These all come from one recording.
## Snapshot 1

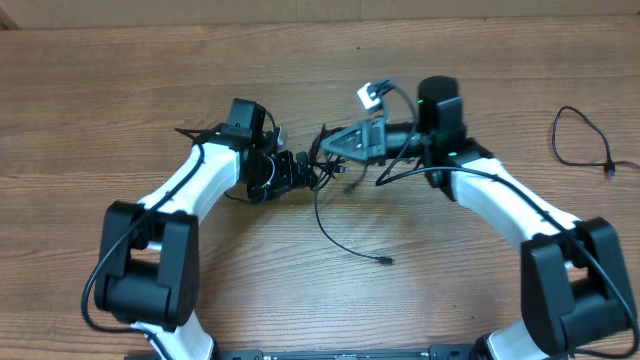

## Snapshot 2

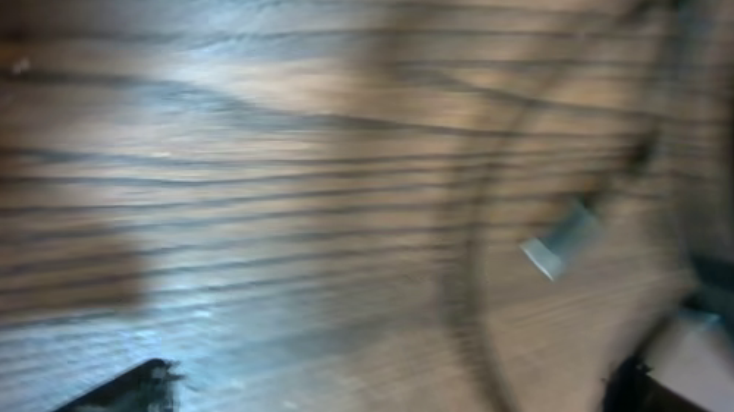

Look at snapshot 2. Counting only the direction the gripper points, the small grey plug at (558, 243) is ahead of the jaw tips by 3.4 inches.
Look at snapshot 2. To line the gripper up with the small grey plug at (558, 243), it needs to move 2.4 inches to the right.
